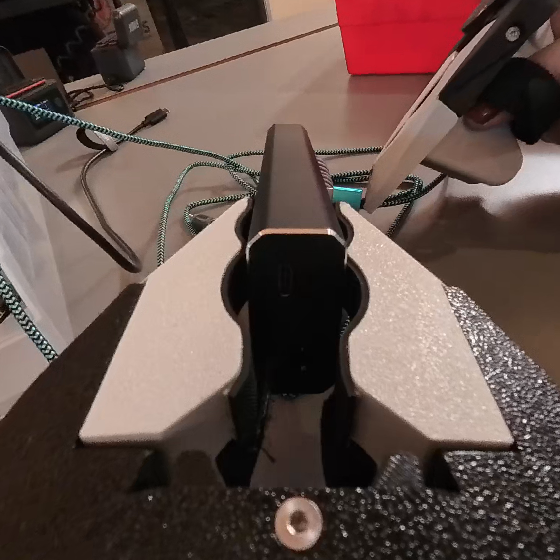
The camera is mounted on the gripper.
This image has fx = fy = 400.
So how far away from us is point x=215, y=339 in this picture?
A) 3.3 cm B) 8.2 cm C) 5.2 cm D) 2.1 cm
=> B
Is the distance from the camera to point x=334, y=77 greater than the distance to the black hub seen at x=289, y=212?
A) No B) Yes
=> B
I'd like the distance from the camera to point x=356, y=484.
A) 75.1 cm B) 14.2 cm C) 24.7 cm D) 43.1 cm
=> B
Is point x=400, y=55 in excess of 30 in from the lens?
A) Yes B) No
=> B
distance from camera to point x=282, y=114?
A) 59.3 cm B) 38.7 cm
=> B
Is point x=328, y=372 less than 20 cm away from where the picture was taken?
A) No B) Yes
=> B
